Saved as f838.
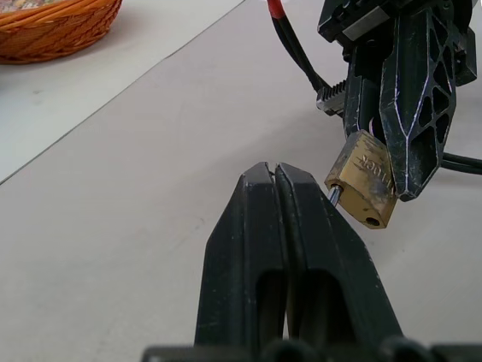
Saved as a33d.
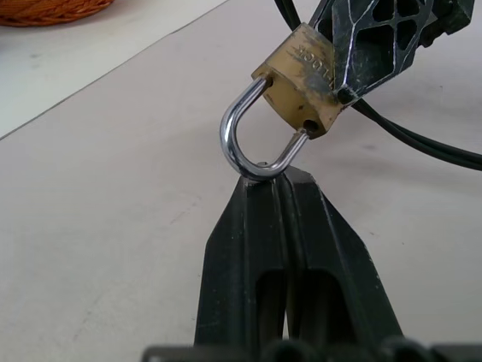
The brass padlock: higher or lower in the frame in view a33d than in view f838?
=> higher
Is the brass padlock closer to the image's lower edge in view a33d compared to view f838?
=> no
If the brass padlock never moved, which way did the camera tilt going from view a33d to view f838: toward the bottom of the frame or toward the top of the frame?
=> toward the top of the frame
